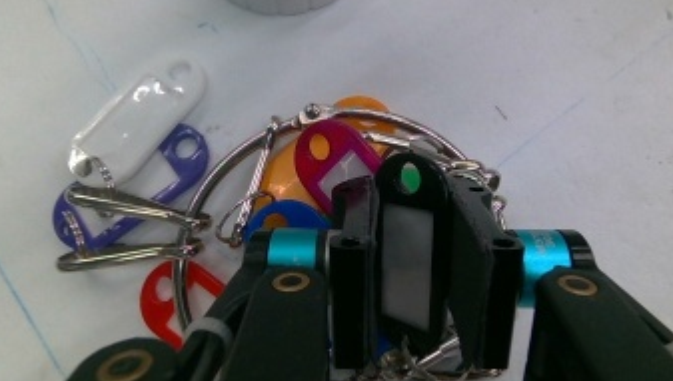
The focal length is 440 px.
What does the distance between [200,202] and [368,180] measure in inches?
2.27

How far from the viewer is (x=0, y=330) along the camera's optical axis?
0.419ft

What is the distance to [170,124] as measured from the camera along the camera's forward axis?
0.135 m

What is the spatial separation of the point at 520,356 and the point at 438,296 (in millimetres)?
40

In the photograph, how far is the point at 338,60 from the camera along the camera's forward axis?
0.136 m

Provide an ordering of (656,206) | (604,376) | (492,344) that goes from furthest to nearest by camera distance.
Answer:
(656,206) → (492,344) → (604,376)

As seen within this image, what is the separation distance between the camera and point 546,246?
0.250ft

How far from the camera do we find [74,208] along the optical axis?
13.0 cm

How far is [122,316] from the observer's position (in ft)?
0.411

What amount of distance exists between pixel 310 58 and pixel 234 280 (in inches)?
3.27

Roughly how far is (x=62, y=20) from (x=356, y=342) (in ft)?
0.467

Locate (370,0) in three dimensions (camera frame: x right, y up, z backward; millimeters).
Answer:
(11, 61, -140)

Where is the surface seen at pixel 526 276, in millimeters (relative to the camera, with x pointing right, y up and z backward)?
(33, -15, -73)

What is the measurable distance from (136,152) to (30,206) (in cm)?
3.5

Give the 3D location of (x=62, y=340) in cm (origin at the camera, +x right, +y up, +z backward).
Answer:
(-7.6, -4.2, -12.5)

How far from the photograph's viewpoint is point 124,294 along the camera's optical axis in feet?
0.416

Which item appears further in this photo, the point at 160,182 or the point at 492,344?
the point at 160,182

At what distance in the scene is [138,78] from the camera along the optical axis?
140 mm

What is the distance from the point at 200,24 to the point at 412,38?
6.8cm

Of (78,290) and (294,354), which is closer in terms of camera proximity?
(294,354)

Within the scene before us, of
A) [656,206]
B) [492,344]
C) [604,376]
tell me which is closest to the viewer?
[604,376]

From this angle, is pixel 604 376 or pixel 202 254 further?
pixel 202 254

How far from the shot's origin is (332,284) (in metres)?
0.075
